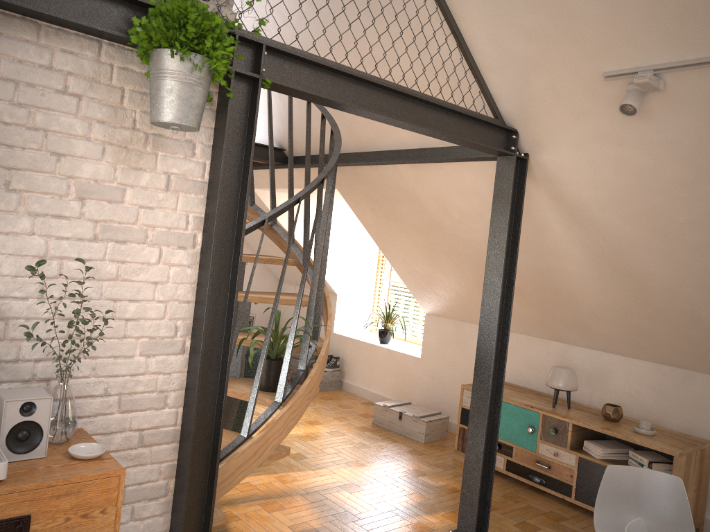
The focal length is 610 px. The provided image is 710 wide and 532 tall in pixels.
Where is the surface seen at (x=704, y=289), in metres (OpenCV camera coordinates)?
(2.11, 0.30, 3.72)

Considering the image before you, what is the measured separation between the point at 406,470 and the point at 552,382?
1.33 metres

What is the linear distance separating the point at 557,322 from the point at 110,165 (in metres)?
3.86

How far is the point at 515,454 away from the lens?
15.6ft

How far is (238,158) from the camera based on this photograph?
252cm

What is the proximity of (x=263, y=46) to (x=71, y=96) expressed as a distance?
30.4 inches

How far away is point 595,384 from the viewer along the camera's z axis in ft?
16.2

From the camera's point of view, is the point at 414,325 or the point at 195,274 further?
the point at 414,325

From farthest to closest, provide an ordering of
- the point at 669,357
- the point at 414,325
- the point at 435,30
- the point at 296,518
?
the point at 414,325 > the point at 669,357 > the point at 296,518 > the point at 435,30

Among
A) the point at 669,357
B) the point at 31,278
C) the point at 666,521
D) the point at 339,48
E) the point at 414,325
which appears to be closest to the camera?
the point at 31,278

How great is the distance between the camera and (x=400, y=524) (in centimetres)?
385

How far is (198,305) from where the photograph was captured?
8.05 ft

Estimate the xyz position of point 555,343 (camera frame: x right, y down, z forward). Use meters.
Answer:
(1.71, 0.88, 5.22)

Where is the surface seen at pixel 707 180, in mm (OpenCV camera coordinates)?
(1794, -303, 3126)

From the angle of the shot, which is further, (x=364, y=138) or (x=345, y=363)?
(x=345, y=363)

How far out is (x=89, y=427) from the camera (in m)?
2.24

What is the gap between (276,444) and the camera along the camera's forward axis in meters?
2.98

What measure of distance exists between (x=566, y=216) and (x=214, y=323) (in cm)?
248

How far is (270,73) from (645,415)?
383cm

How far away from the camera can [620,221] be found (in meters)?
3.71

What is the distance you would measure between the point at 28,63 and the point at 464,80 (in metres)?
2.36

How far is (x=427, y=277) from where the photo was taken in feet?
18.8

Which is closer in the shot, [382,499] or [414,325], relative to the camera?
[382,499]
